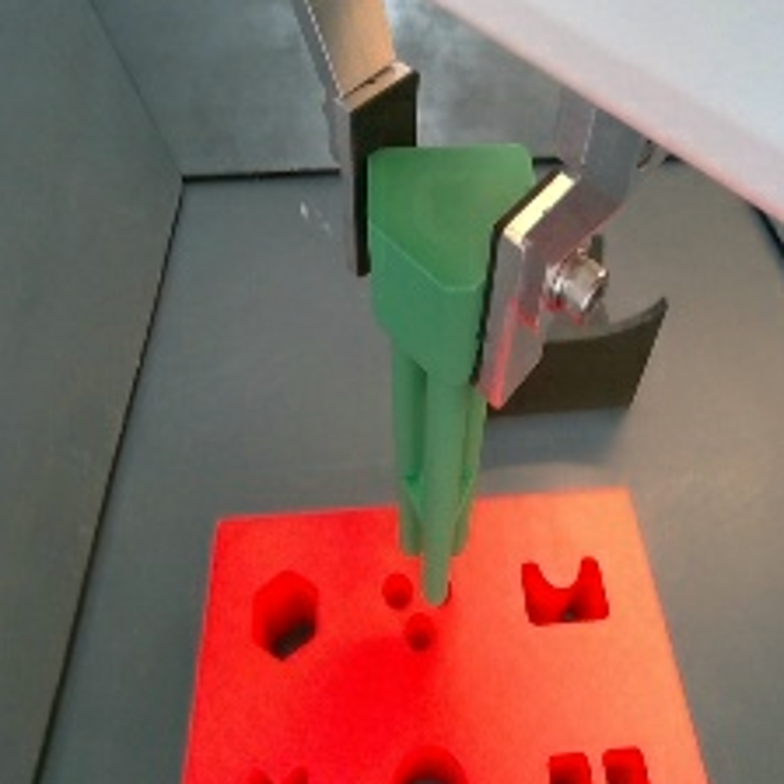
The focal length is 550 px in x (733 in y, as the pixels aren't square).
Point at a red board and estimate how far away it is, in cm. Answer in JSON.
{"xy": [544, 694], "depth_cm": 25.4}
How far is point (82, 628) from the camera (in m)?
0.324
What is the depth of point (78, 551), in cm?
33.4
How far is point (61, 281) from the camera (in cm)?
37.7
